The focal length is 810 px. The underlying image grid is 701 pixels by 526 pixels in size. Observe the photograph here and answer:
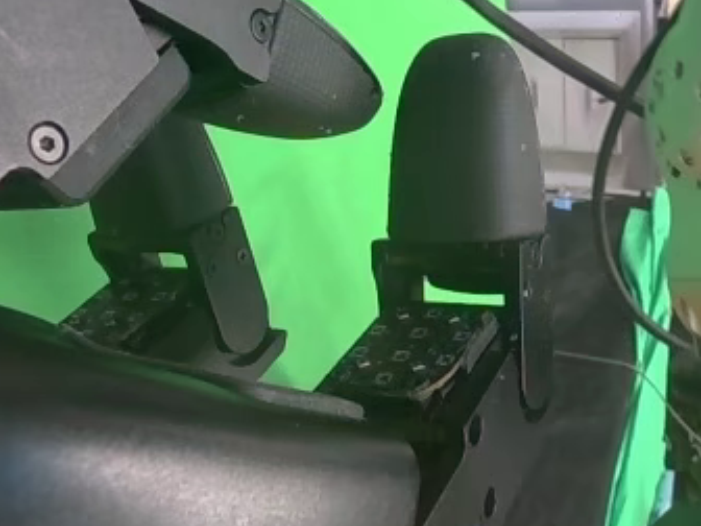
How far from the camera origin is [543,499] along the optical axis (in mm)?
991

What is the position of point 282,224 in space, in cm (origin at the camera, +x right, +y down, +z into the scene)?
(-3.2, -1.9, 40.6)

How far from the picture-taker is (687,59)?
0.715 ft

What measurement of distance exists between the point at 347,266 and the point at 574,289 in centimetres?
81.5

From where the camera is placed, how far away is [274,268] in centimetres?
40.0

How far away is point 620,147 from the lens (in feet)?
7.291

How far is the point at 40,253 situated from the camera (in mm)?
269

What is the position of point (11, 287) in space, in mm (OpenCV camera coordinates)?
(-104, 7, 262)

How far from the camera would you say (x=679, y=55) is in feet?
0.728

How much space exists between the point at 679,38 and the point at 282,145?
219 millimetres

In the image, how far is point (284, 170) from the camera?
15.93 inches

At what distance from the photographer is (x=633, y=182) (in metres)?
2.274

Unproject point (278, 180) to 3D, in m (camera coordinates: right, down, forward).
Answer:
(-0.034, -0.040, 0.399)

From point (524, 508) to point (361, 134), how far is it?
669 millimetres

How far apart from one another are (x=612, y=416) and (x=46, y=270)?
0.919 m

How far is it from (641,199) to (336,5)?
101.7 centimetres

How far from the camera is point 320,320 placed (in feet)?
1.472
